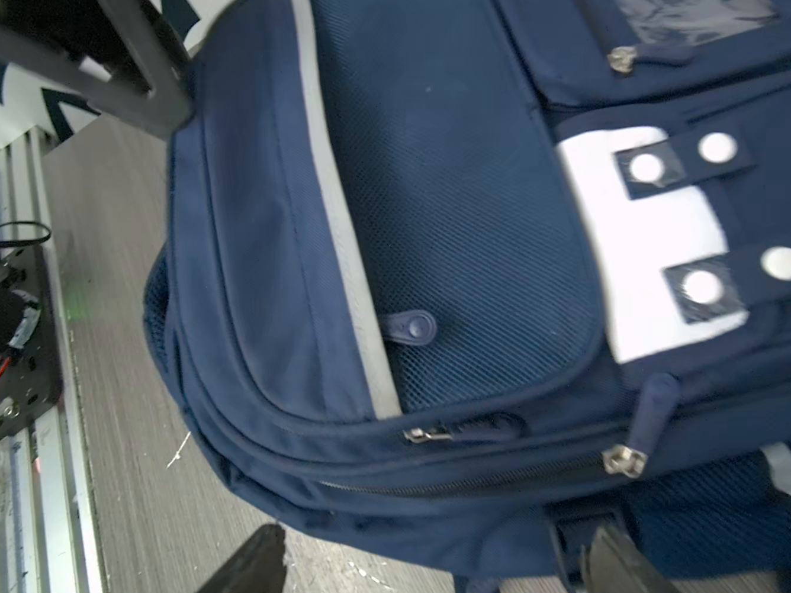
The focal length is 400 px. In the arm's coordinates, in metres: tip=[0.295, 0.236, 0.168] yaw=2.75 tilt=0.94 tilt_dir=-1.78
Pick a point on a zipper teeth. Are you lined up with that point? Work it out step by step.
Zipper teeth: pixel (528, 473)
Going straight down, the gripper lands at: (485, 531)
Offset right in the image ≈ 0.021 m
Offset up in the image ≈ 0.018 m
Image right, in the arm's axes = (cos(yaw), sin(yaw)) = (cos(2.75), sin(2.75)) = (-0.924, 0.382)
Image up, in the arm's axes = (-sin(yaw), cos(yaw)) = (-0.382, -0.924)
Move = offset right × image right + offset up × image up = 0.021 × (-0.924, 0.382) + 0.018 × (-0.382, -0.924) = (-0.026, -0.009) m
New position = tip + move = (0.295, 0.236) + (-0.026, -0.009) = (0.269, 0.227) m
Distance to move = √((-0.026)² + (-0.009)²) = 0.028 m
Lined up (within 0.02 m)? 0.028 ≥ 0.02, so no
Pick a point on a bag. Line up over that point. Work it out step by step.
Bag: pixel (685, 325)
Going straight down, the gripper lands at: (485, 531)
Offset right in the image ≈ 0.087 m
Offset up in the image ≈ 0.067 m
Image right, in the arm's axes = (cos(yaw), sin(yaw)) = (cos(2.75), sin(2.75)) = (-0.924, 0.382)
Image up, in the arm's axes = (-sin(yaw), cos(yaw)) = (-0.382, -0.924)
Move = offset right × image right + offset up × image up = 0.087 × (-0.924, 0.382) + 0.067 × (-0.382, -0.924) = (-0.106, -0.029) m
New position = tip + move = (0.295, 0.236) + (-0.106, -0.029) = (0.189, 0.207) m
Distance to move = √((-0.106)² + (-0.029)²) = 0.110 m
Lined up before the move (within 0.02 m)? 0.110 ≥ 0.02, so no
